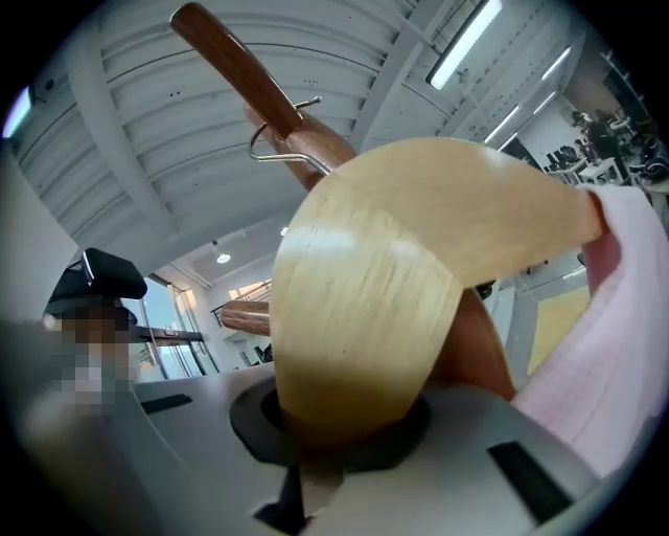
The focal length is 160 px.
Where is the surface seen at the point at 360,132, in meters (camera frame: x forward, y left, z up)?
(1.262, -0.254, 1.394)

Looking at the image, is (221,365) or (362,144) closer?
(362,144)

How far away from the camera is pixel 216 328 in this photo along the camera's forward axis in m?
4.565

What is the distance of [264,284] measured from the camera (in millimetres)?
5817

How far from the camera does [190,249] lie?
1131mm

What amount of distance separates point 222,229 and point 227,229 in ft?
0.170

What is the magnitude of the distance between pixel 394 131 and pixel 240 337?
281.04 inches

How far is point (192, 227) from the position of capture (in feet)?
3.391

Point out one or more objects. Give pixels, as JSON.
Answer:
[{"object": "brown peg", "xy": [235, 64]}, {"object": "hanger", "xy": [418, 273]}]

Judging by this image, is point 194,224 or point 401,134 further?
point 401,134

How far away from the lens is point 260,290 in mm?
5735

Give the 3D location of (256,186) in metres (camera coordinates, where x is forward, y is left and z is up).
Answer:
(1.323, 0.750, 0.823)

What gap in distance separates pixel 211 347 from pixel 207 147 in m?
5.148

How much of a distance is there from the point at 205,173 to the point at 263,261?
204.28 inches

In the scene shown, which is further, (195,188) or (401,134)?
(401,134)

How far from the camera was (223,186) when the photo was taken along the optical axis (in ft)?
3.619

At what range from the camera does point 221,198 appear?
1.169 meters

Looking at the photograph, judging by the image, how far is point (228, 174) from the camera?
1.037 m
